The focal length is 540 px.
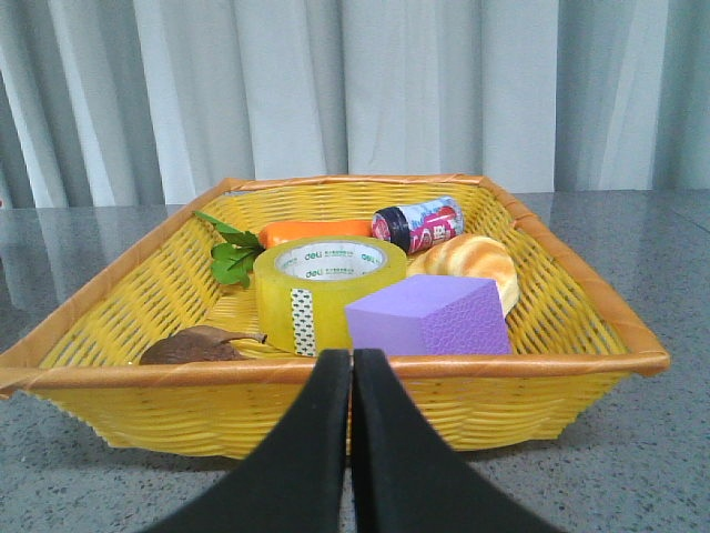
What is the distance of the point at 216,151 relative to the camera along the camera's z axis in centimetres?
77.9

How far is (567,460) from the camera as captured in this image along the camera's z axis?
269 millimetres

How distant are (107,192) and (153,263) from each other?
0.46 m

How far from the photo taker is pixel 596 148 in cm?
71.3

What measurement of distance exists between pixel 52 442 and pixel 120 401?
0.367ft

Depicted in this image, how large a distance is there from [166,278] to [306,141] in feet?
1.27

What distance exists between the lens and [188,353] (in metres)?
0.30

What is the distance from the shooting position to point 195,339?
0.31 metres

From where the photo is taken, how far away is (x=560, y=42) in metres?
0.69

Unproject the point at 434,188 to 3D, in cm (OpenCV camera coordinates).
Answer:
(8.7, -6.8, 57.0)

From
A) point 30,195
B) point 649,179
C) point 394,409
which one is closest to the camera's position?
point 394,409

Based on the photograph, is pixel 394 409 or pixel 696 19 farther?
pixel 696 19

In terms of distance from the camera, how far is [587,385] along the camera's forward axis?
228 mm

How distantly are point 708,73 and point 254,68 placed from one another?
0.56 meters

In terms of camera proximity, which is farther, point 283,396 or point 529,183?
point 529,183

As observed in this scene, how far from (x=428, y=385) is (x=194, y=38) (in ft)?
2.08

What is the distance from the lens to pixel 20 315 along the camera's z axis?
45.0cm

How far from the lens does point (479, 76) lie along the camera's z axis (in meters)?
0.70

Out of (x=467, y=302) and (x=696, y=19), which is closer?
(x=467, y=302)

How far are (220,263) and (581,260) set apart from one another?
275 mm

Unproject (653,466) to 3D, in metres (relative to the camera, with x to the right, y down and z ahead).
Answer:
(0.145, 0.102, 0.263)

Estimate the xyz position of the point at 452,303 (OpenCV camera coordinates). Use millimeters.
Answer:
(48, 24, 259)

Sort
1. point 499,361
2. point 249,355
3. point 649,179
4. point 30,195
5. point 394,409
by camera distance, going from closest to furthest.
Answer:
point 394,409, point 499,361, point 249,355, point 649,179, point 30,195
